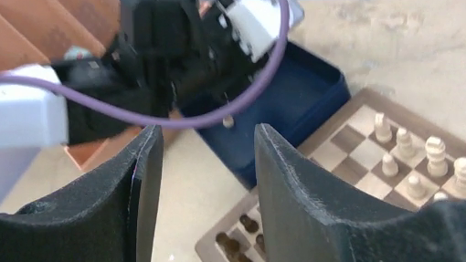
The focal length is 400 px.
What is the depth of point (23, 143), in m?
0.323
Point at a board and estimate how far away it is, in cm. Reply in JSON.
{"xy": [343, 148], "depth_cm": 45.5}
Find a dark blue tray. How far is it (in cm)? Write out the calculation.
Location: (305, 94)
Endpoints: (224, 163), (327, 63)
Size in the image = √((327 − 224)² + (163 − 63)²) = 144 px
Actual size ≈ 19.5 cm
Depth = focal length × actual size ÷ size in the image = 400 × 19.5 ÷ 144 = 54.2 cm
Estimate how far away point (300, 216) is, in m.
0.073
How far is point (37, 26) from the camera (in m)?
0.725
